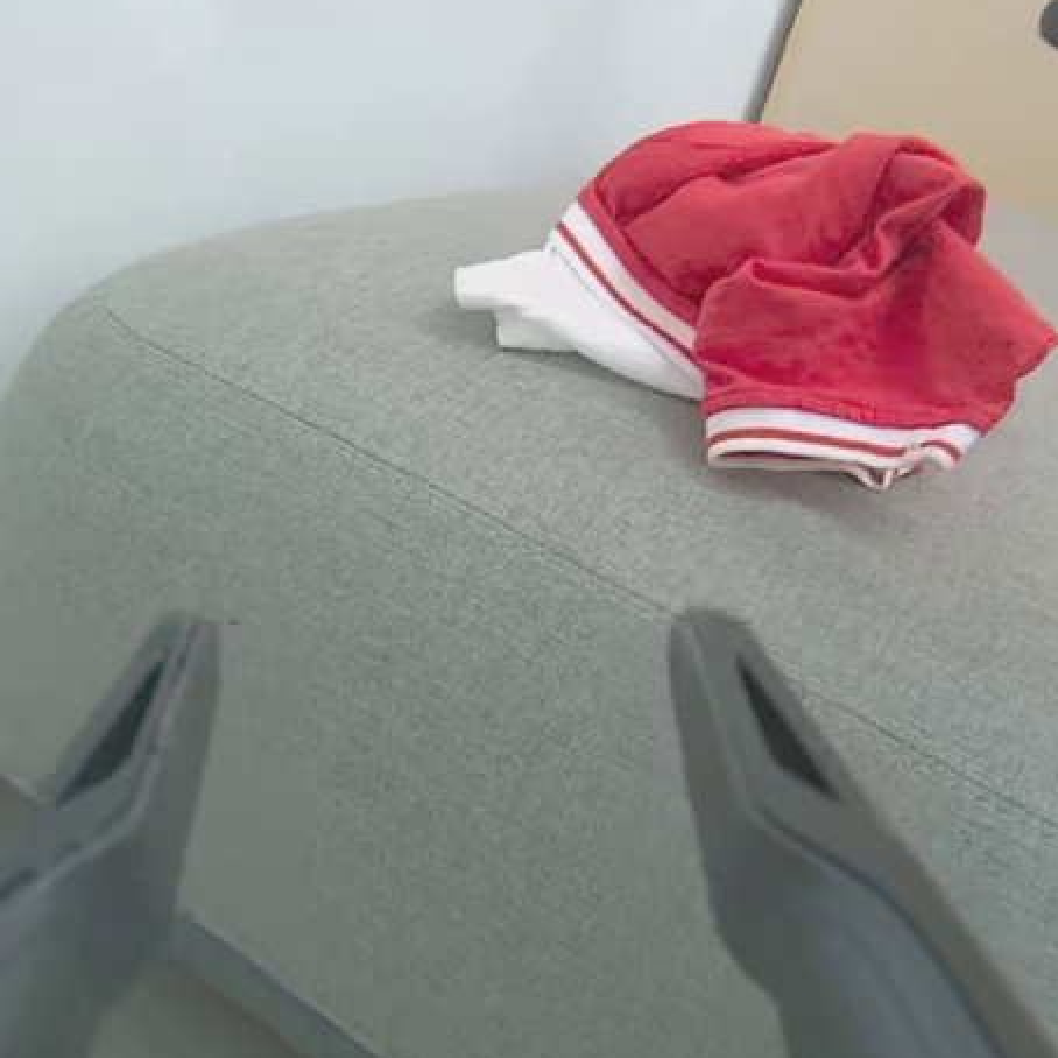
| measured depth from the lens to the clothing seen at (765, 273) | 0.387 metres |
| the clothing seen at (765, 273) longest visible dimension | 0.200 metres |
